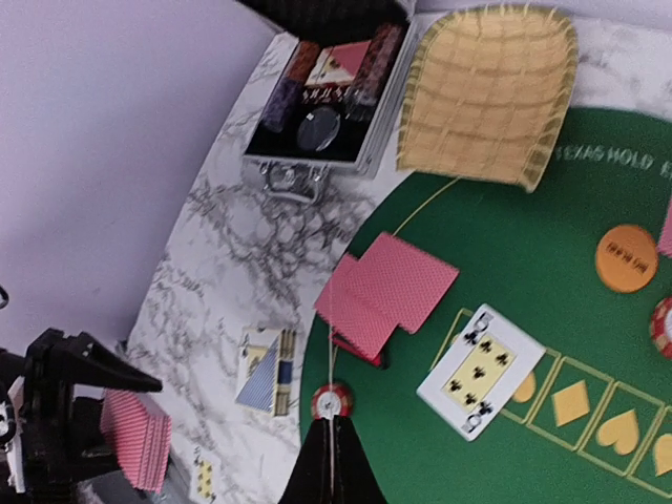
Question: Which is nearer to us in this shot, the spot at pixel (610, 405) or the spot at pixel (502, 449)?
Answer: spot at pixel (610, 405)

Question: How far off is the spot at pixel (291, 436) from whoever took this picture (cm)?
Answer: 32.8

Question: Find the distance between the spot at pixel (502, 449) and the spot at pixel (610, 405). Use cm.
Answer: 8.6

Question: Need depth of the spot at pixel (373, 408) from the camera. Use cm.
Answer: 28.8

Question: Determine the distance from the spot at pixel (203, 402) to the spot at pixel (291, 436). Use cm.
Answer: 15.4

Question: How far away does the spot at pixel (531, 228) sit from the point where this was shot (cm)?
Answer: 25.4

